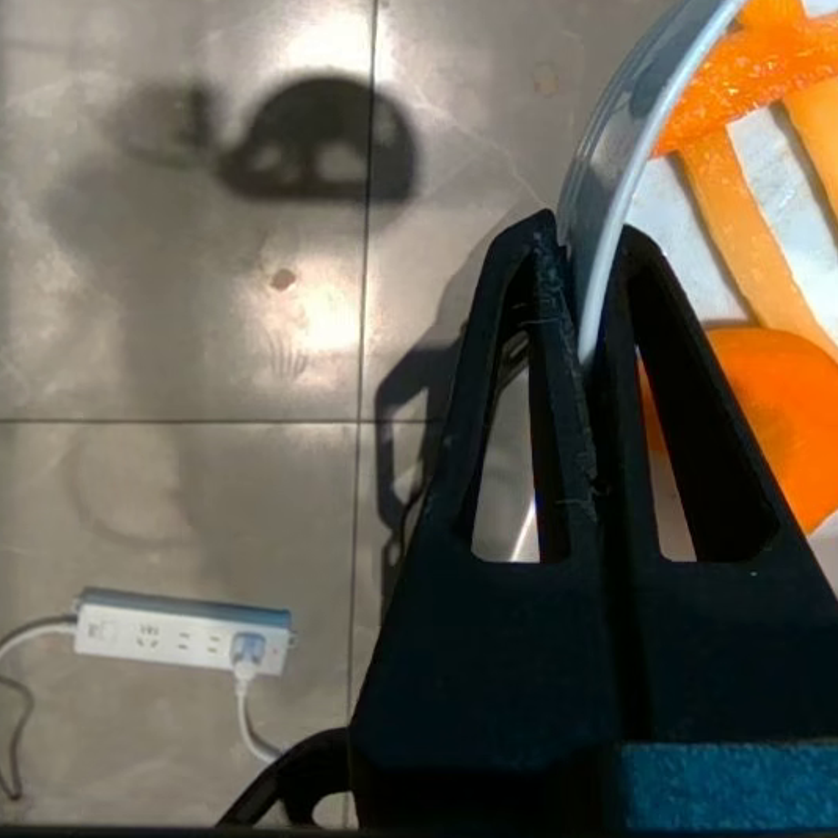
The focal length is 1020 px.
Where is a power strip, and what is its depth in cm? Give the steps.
Location: (138, 626)
Edges: (77, 619), (291, 645)
Apparent size = sqrt((291 - 77)^2 + (645 - 619)^2) = 216 px
True size ≈ 21.0 cm
Distance from the camera = focal length * true size / apparent size = 1020 * 21.0 / 216 = 99.2 cm
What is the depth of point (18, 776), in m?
1.05
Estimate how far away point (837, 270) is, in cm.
14.4
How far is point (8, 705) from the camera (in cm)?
103.1
